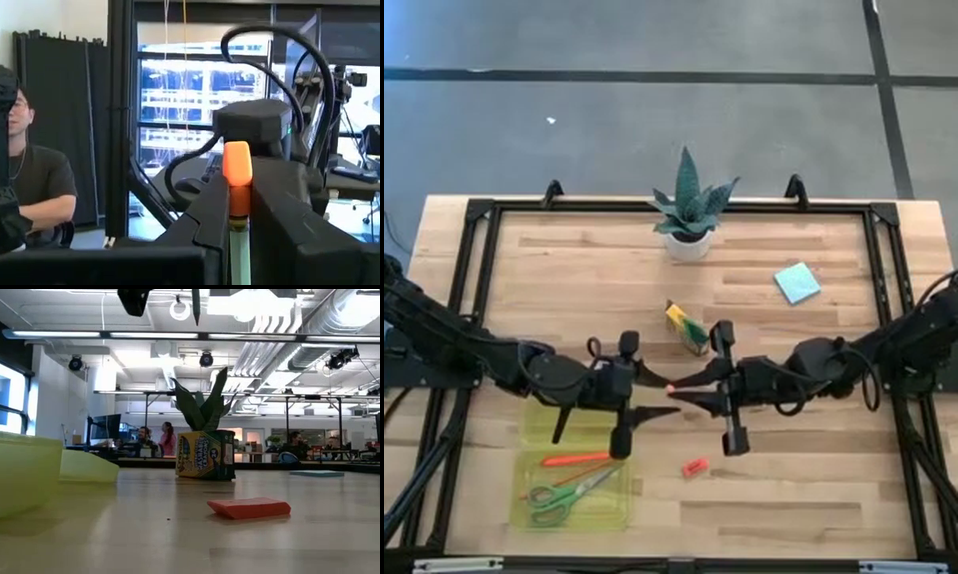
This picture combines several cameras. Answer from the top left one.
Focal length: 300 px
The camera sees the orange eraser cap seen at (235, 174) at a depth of 0.3 ft.
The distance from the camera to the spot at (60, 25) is 9.9 ft.
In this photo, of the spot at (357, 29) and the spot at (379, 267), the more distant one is the spot at (357, 29).
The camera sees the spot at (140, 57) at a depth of 12.2 ft.
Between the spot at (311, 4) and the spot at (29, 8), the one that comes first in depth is the spot at (29, 8).
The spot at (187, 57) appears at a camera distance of 11.9 ft.
